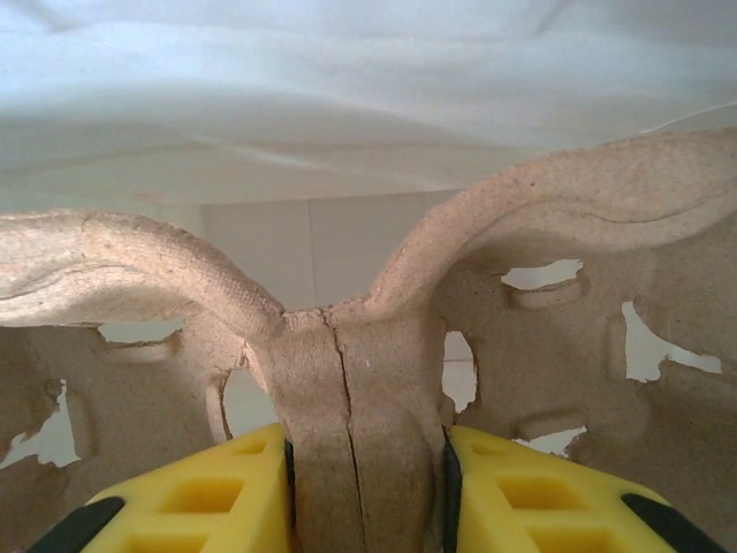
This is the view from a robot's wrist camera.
What's the 3D distance the spot at pixel <397, 422> to the pulp carrier at pixel <347, 381> in m? Format: JSON
Answer:
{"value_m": 0.011}
Please determine how far apart the spot at pixel <214, 459> and the spot at pixel <492, 135> are. [m] Format: JSON
Answer:
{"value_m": 0.246}
What's the depth of the spot at pixel <492, 135> in this frame in m? Format: JSON
Answer:
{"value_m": 0.268}
